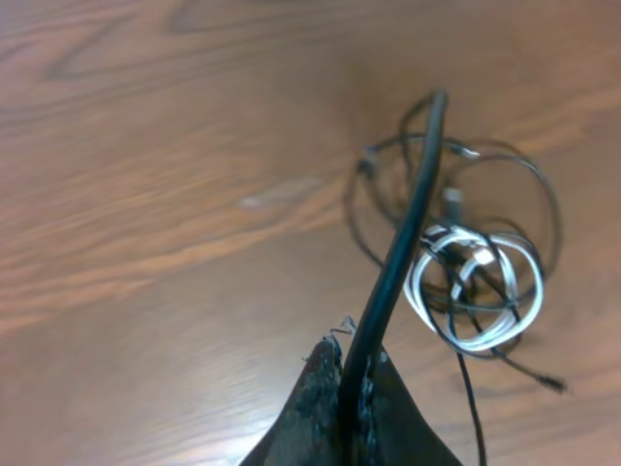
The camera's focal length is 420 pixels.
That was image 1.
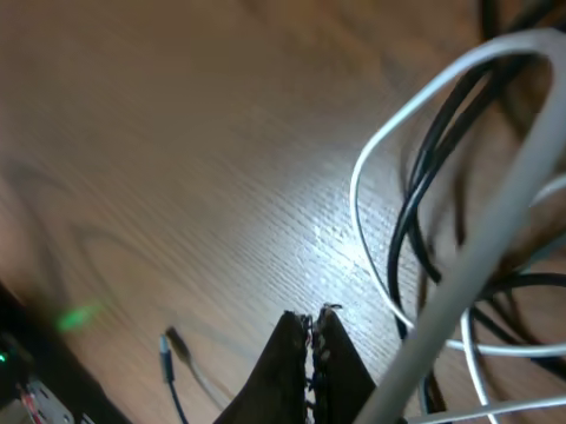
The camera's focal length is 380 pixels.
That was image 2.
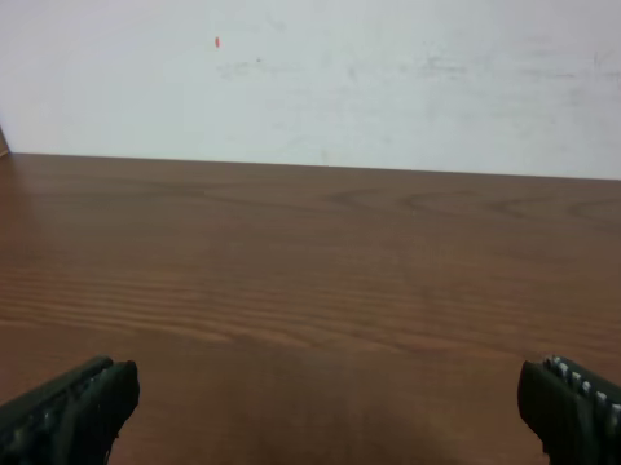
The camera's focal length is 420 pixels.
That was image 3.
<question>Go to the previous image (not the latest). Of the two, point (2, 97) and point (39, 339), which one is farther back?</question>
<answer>point (39, 339)</answer>
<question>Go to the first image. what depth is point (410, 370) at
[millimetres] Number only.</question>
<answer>399</answer>
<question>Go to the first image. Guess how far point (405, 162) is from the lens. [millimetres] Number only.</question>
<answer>429</answer>
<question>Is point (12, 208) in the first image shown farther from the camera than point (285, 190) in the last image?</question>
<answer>nope</answer>
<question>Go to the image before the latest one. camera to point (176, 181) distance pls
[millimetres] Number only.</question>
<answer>250</answer>
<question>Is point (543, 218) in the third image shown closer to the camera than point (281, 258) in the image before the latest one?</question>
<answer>nope</answer>
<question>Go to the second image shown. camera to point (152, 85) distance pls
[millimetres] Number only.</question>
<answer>236</answer>
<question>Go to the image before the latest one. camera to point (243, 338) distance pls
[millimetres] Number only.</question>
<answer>258</answer>
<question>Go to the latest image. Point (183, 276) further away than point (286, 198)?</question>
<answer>nope</answer>
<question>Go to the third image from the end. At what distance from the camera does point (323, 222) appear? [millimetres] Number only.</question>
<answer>424</answer>
